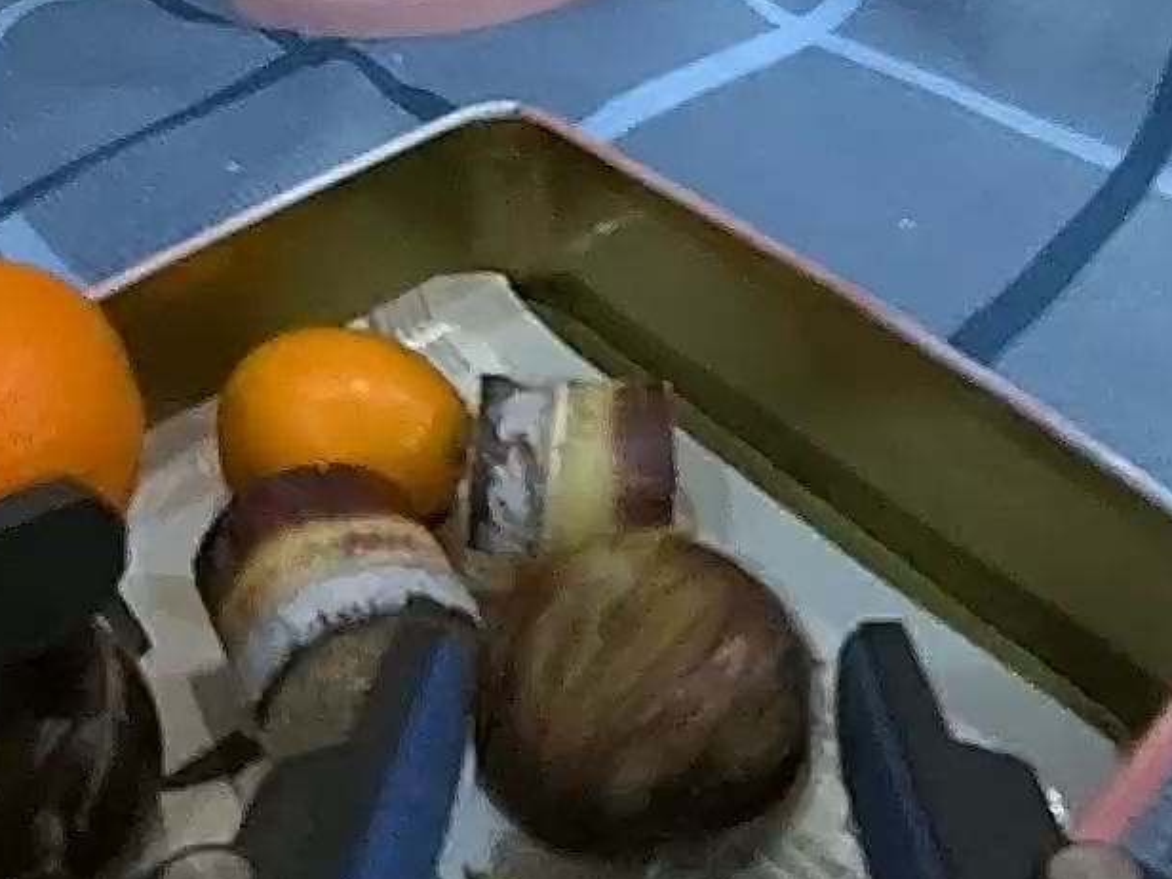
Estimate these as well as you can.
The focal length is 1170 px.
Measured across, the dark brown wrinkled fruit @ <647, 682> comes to 3 cm.
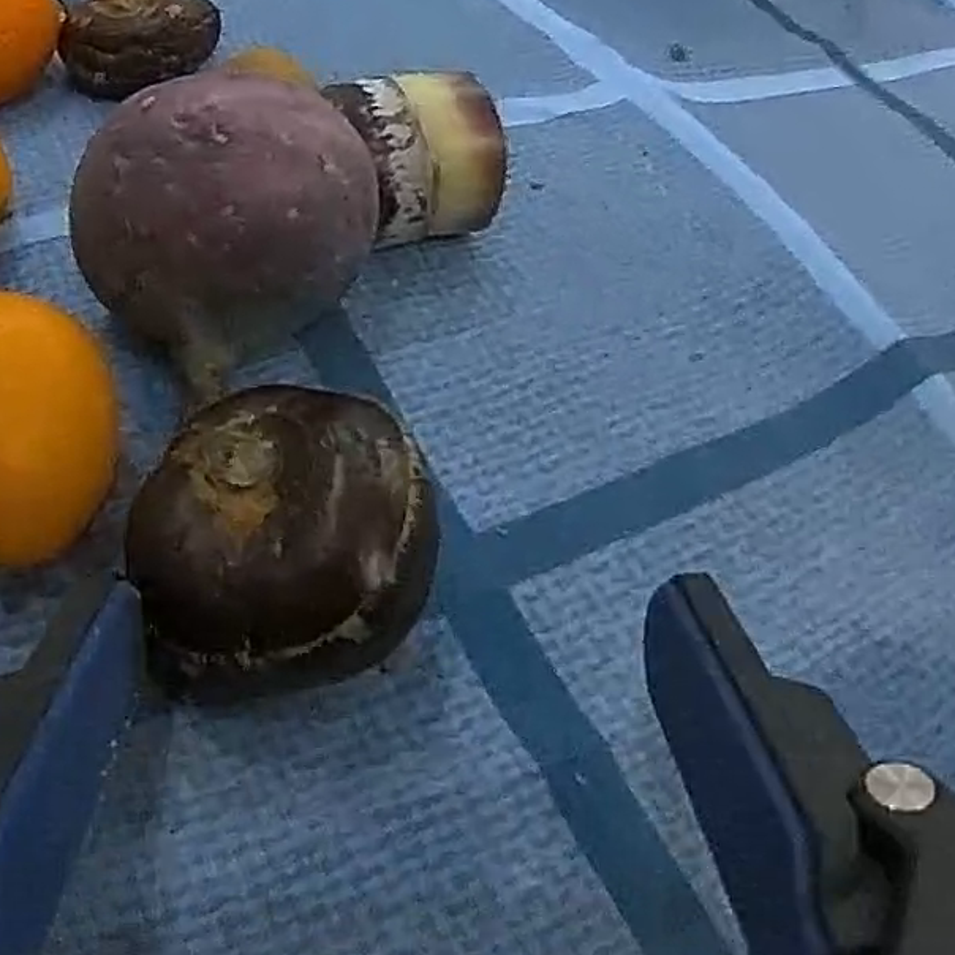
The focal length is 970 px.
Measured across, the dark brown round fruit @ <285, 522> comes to 4 cm.
